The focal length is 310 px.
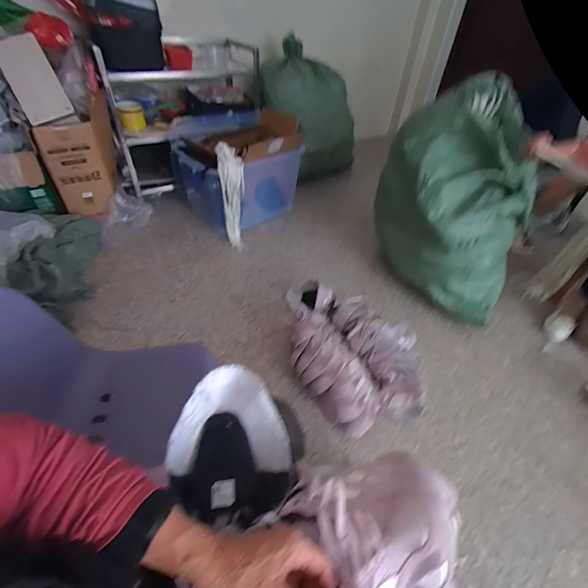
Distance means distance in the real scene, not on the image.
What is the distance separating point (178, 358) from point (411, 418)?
0.71 meters

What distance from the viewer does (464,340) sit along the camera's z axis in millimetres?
1223

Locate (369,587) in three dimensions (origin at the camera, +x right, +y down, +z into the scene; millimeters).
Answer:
(79, 307, 329)

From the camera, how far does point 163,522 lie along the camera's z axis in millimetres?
296

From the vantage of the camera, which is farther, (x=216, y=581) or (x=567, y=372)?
(x=567, y=372)

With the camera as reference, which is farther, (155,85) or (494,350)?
(155,85)

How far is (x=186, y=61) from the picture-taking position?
5.228ft

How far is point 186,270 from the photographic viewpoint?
139.1 centimetres

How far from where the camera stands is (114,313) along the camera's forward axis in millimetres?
1209

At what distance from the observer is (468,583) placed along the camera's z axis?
2.340 ft

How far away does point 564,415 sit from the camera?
3.358 ft

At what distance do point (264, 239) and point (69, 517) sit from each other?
1383 mm

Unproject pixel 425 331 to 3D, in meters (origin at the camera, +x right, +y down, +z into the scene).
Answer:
(0.517, 0.146, 1.239)

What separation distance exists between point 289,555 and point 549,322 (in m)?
1.43

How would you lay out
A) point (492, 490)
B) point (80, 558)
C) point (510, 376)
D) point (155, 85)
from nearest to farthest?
point (80, 558)
point (492, 490)
point (510, 376)
point (155, 85)

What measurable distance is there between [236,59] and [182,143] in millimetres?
617

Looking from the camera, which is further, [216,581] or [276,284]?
[276,284]

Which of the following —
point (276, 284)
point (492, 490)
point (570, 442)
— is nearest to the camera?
point (492, 490)

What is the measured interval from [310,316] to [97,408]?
0.66 metres

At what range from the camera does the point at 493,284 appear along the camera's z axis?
3.946 feet

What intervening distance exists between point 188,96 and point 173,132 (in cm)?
23.0

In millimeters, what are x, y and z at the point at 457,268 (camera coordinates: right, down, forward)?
(606, -93, 1167)

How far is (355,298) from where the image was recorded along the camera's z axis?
1.35m
